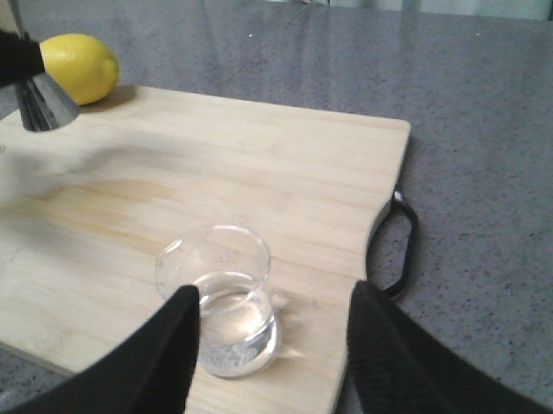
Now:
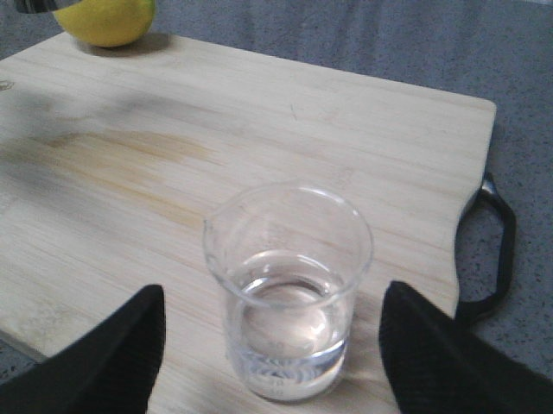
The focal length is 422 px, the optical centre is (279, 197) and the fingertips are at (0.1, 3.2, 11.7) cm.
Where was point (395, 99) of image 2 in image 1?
[327, 128]
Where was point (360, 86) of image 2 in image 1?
[299, 118]
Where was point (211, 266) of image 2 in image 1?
[161, 291]
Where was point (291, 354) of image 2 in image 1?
[233, 342]
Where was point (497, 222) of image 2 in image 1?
[408, 225]
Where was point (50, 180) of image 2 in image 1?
[45, 230]
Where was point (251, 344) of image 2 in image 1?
[207, 340]
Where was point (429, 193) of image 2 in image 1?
[350, 208]
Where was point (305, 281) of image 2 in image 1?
[241, 289]
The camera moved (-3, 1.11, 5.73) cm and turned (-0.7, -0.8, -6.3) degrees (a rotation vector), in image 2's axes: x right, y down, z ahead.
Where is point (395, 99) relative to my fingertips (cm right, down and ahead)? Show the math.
Same point in image 1: (327, 128)
Lens distortion: small
Without the rotation = (327, 128) rotated by (0.7, 0.8, 6.3) degrees = (341, 129)
Shift in x = 341 − 395 = -54 px
Pixels from centre = 341 − 279 = 62 px
Depth = (focal length × move right − pixels from centre × move ahead) ÷ shift = (422 × (-3) − 62 × 5.73) ÷ (-54) = (-1266 − 355.26) ÷ (-54) = -1621.26 ÷ (-54) = 30.0 cm
Right of the camera = (x − centre x) × depth ÷ focal length = (395 − 279) × 30.0 ÷ 422 = 8.2 cm
Down from the camera = (y − centre y) × depth ÷ focal length = (99 − 197) × 30.0 ÷ 422 = -7.0 cm
Offset = (right, down, depth) − fingertips = (8.2, -7.0, 30.0) − (0.1, 3.2, 11.7) = (8.1, -10.2, 18.3) cm
Would the fingertips close on that exact spot? no
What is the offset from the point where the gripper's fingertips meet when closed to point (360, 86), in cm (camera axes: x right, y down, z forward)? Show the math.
Same point in image 1: (299, 118)
Lens distortion: small
Without the rotation = (299, 118) rotated by (0.7, 0.8, 6.3) degrees = (314, 116)
Shift in x = 314 − 360 = -46 px
Pixels from centre = 314 − 279 = 35 px
Depth = (focal length × move right − pixels from centre × move ahead) ÷ shift = (422 × (-3) − 35 × 5.73) ÷ (-46) = (-1266 − 200.55) ÷ (-46) = -1466.55 ÷ (-46) = 31.9 cm
Right of the camera = (x − centre x) × depth ÷ focal length = (360 − 279) × 31.9 ÷ 422 = 6.1 cm
Down from the camera = (y − centre y) × depth ÷ focal length = (86 − 197) × 31.9 ÷ 422 = -8.4 cm
Offset = (right, down, depth) − fingertips = (6.1, -8.4, 31.9) − (0.1, 3.2, 11.7) = (6.0, -11.6, 20.2) cm
Would the fingertips close on that exact spot? no
